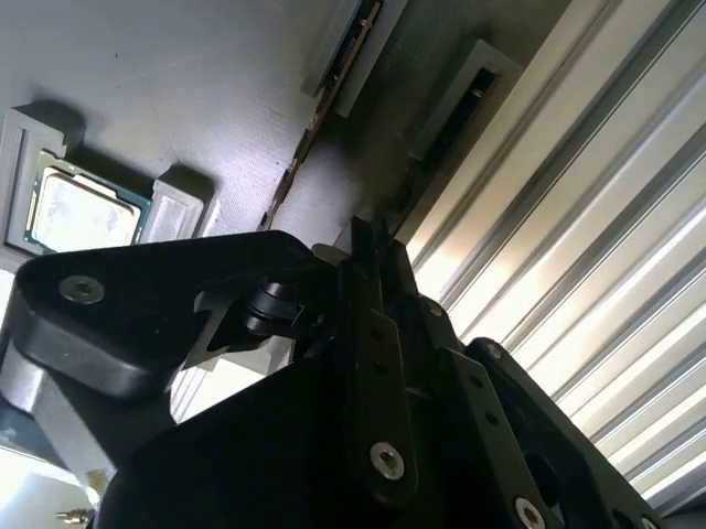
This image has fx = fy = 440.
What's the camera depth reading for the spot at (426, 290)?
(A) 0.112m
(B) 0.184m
B
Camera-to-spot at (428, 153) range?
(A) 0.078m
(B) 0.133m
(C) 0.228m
B
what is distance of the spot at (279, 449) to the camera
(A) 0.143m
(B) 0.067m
B
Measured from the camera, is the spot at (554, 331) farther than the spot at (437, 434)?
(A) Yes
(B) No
A
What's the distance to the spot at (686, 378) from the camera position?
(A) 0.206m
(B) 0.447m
A
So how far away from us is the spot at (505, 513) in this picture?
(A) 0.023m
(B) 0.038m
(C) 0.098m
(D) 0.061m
D
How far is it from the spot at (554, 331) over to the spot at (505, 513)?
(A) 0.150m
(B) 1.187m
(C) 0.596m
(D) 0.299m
A
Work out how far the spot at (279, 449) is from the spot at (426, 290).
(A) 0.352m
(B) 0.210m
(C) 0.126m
C
